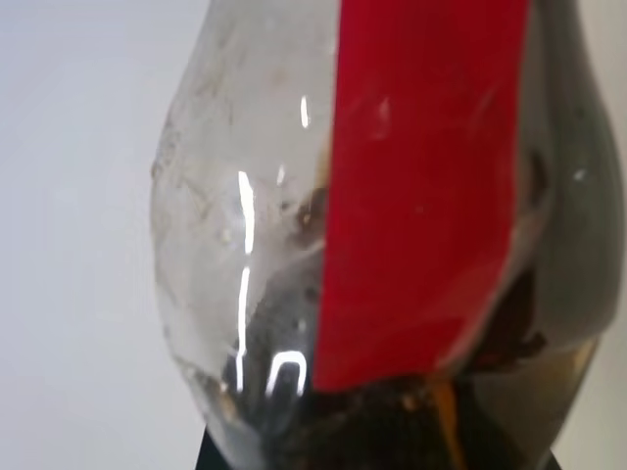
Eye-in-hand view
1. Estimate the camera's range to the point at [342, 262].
Roughly 125mm from the viewpoint.
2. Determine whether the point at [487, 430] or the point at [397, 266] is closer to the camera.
The point at [487, 430] is closer.
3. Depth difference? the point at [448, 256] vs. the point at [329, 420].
83mm more distance.
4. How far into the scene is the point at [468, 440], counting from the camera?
Maybe 63mm.
